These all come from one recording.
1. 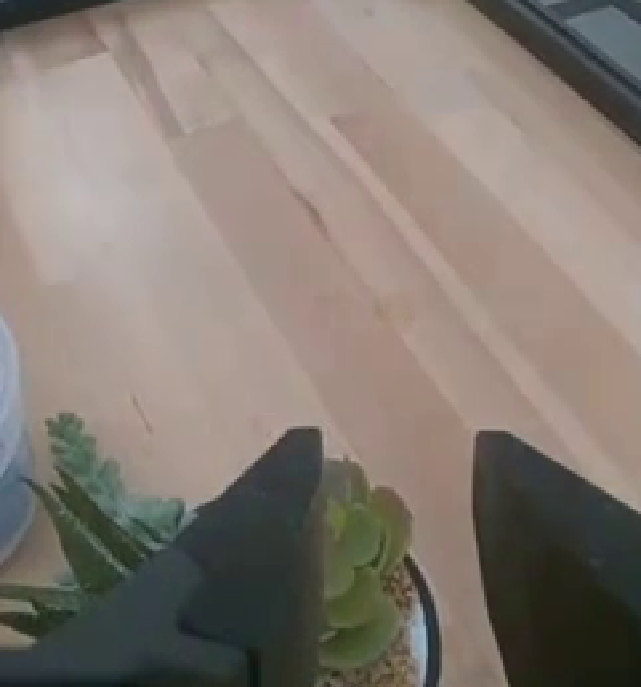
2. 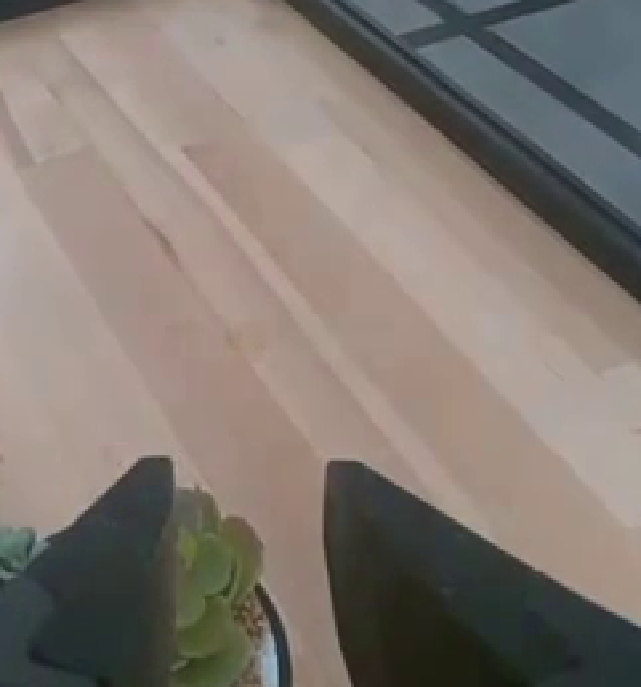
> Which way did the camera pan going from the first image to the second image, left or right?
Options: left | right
right
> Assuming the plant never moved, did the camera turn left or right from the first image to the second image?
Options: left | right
right
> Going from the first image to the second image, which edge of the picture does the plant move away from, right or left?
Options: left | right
right
